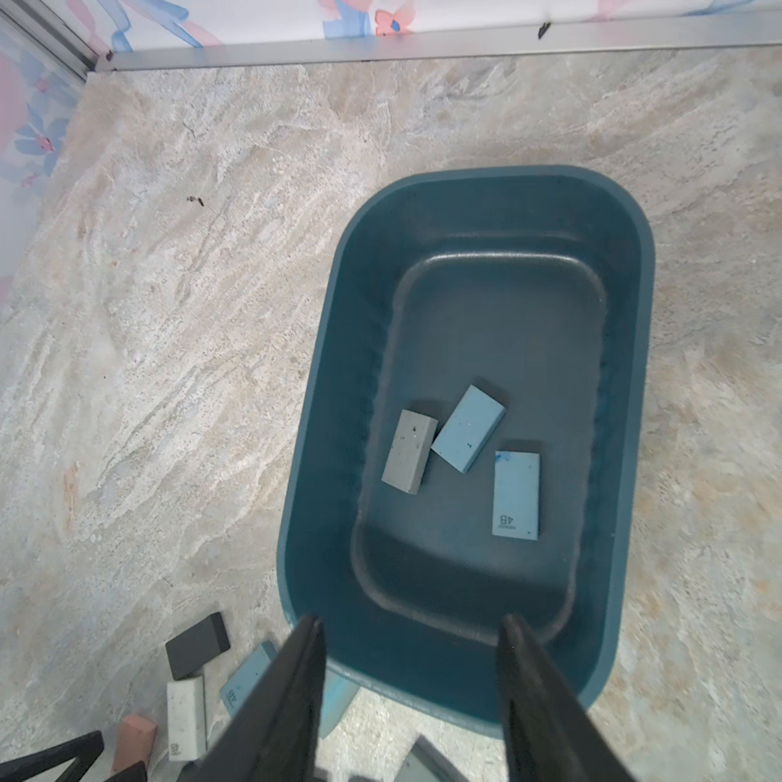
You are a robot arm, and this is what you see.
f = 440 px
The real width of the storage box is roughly 6.5 inches.
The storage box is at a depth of 7.3 inches.
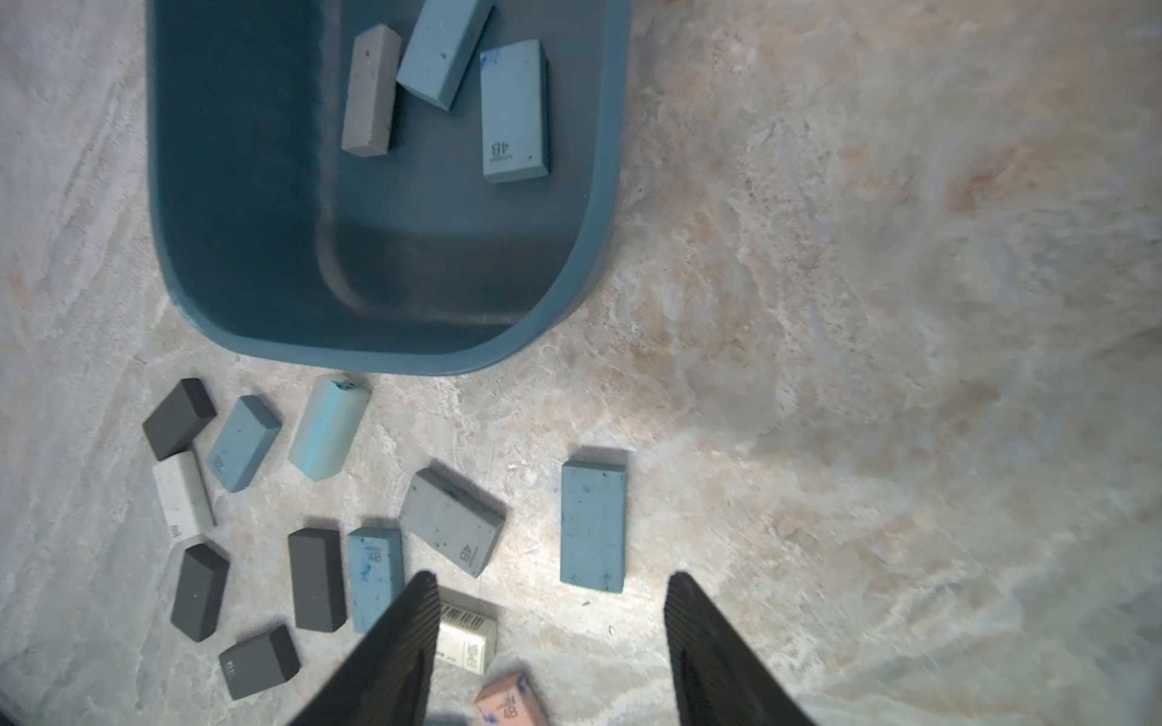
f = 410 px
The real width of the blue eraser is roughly 1.0 inches.
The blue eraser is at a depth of 6.3 inches.
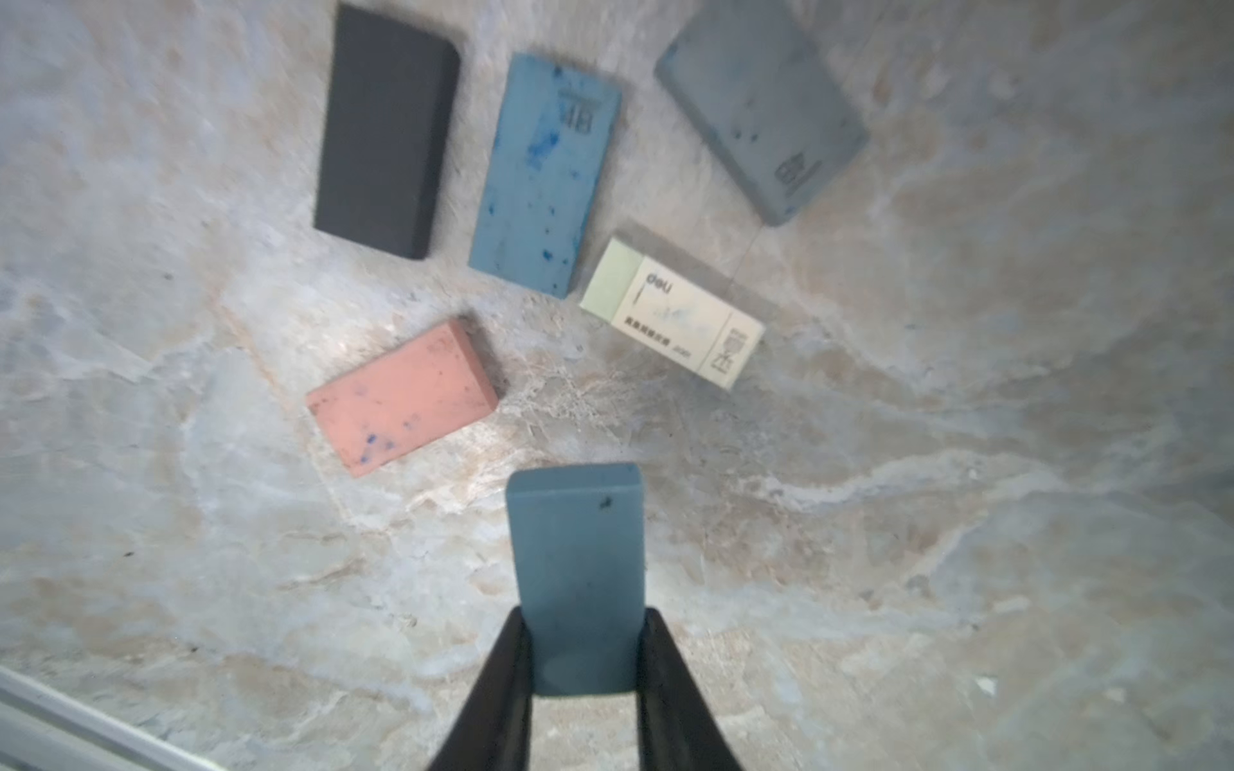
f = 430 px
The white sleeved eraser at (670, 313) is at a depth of 4.0 inches.
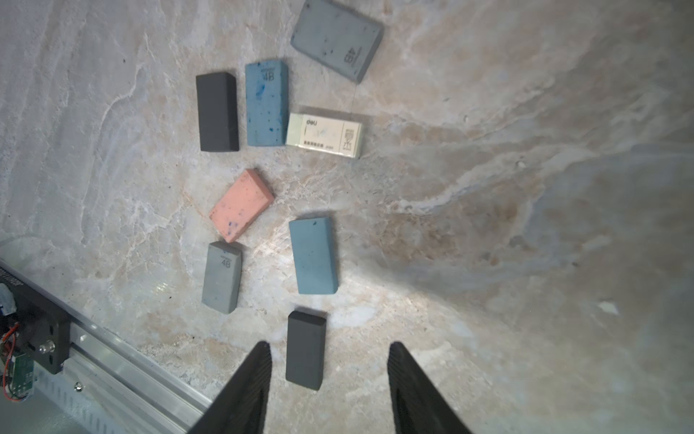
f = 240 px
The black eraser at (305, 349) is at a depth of 6.3 inches.
